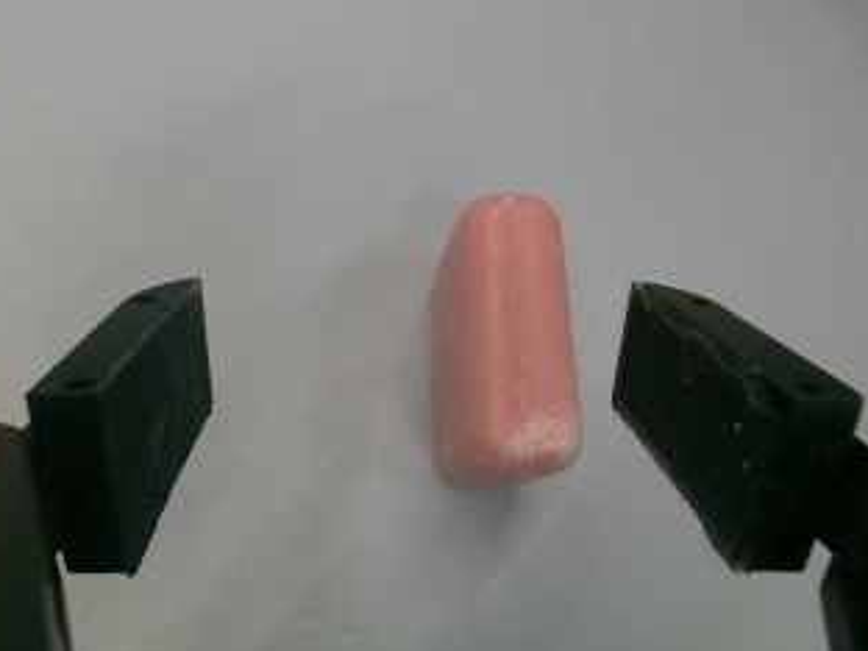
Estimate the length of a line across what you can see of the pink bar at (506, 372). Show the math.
Actual size ≈ 7.8 cm
Endpoints: (501, 195), (510, 482)
Apparent size = sqrt((510 - 501)^2 + (482 - 195)^2) = 287 px
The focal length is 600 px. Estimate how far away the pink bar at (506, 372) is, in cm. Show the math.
Depth = focal length * actual size / apparent size = 600 * 7.8 / 287 = 16.3 cm
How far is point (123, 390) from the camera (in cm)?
7.7
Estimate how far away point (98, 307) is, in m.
0.204
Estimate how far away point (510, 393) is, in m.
0.149
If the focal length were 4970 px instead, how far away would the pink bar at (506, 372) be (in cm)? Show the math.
Depth = focal length * actual size / apparent size = 4970 * 7.8 / 287 = 135.1 cm
